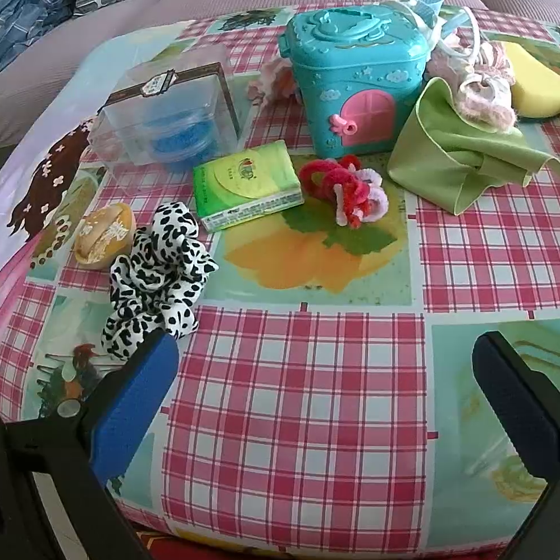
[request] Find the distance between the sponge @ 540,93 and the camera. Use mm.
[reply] 228
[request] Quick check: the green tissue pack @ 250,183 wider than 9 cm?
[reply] No
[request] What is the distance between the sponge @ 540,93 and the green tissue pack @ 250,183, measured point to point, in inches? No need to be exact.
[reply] 9
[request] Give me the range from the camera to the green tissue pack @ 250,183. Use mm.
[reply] 203
